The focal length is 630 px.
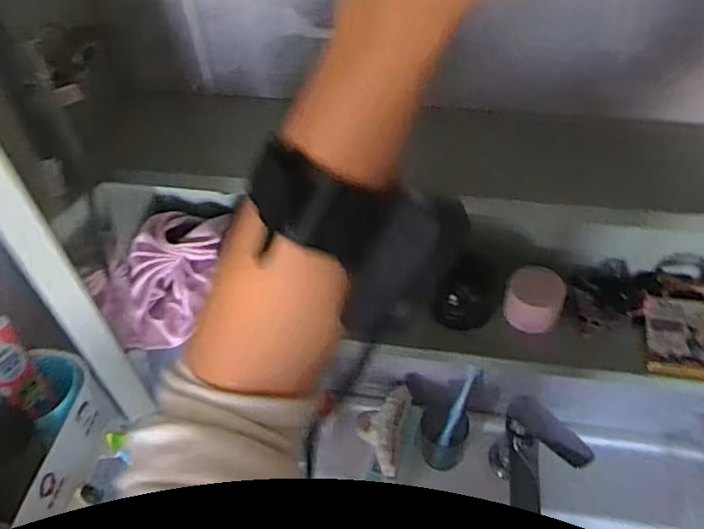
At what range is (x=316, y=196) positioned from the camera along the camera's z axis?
26.3 cm

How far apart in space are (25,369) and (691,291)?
0.58m

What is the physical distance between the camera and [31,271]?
0.903 feet

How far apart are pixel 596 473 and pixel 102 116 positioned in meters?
0.73

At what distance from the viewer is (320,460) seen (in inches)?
32.69

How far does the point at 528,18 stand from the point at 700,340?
12.53 inches

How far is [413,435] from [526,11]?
569mm

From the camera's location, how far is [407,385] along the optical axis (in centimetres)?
84.9

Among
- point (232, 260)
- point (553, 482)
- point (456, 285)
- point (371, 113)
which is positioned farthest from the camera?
point (553, 482)

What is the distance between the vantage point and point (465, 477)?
84.4cm

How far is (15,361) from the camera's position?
505 millimetres

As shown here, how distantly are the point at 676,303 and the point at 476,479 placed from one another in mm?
387

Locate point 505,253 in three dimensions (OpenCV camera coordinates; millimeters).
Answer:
(142, -10, 578)

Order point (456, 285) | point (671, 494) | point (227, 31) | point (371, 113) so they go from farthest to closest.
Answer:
1. point (671, 494)
2. point (456, 285)
3. point (227, 31)
4. point (371, 113)

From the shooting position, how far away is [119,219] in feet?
2.01

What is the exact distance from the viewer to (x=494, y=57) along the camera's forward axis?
1.578ft

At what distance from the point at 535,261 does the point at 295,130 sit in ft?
1.25

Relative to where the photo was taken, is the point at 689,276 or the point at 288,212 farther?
the point at 689,276

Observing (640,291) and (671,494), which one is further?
(671,494)

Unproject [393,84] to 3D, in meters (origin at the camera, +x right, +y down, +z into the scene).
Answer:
(0.016, -0.071, 0.248)

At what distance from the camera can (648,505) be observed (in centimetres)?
78.5

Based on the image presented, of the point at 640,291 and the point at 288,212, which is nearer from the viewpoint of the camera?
the point at 288,212

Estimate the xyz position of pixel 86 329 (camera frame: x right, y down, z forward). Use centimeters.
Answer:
(-13.3, 3.3, 31.4)
